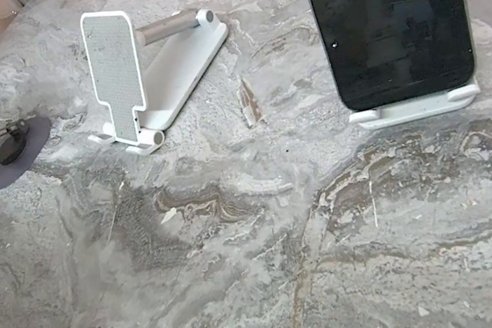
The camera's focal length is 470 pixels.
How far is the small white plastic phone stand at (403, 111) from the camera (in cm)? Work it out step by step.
Physical span ≈ 6.6 cm
Edges: (357, 125), (479, 90)
Span in pixels = √((479 - 357)² + (125 - 90)²) = 127 px
Depth = focal length × physical span / span in pixels = 470 × 6.6 / 127 = 24.4 cm
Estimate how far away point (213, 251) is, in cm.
27.8
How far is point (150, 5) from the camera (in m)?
0.52
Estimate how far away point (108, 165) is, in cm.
37.9
